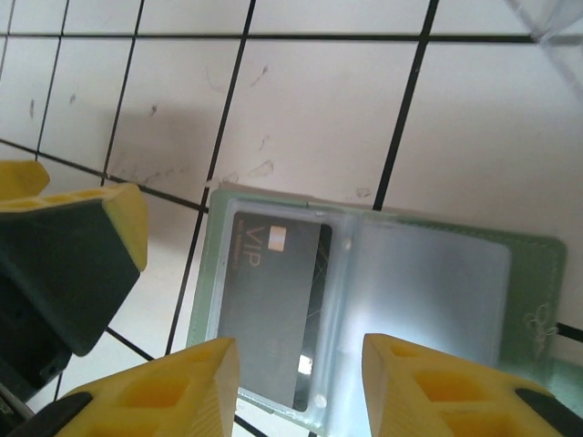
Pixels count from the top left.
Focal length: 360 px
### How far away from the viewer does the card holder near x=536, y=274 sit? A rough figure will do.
It's 13 centimetres away.

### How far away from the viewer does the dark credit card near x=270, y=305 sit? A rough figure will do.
It's 18 centimetres away.

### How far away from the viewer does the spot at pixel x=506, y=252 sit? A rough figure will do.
It's 13 centimetres away.

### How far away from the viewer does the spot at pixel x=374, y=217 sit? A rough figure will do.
It's 16 centimetres away.

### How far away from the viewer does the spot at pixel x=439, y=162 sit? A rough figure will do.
It's 15 centimetres away.

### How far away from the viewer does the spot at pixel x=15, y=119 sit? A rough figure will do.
It's 33 centimetres away.

